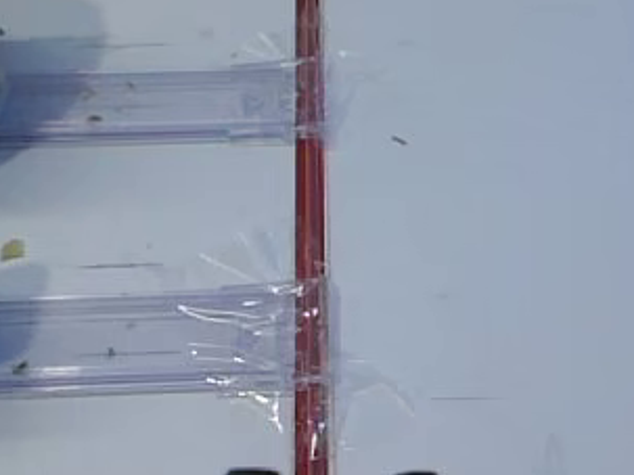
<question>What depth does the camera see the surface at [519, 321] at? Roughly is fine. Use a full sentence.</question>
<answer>The scene depth at the surface at [519, 321] is 33 centimeters.</answer>
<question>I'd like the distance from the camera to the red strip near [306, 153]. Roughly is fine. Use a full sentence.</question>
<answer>The red strip near [306, 153] lies at roughly 38 centimeters from the camera.</answer>
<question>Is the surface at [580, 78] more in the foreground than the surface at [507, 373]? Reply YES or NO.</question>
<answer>NO.</answer>
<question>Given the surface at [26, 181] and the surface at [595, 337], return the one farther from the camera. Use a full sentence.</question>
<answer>Ranking the surface at [26, 181] and the surface at [595, 337] by depth, the farther comes out as the surface at [26, 181].</answer>
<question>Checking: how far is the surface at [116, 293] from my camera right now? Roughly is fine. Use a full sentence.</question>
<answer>The range from the camera to the surface at [116, 293] is 35 centimeters.</answer>
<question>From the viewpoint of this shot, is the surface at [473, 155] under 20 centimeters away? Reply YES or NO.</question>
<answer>NO.</answer>
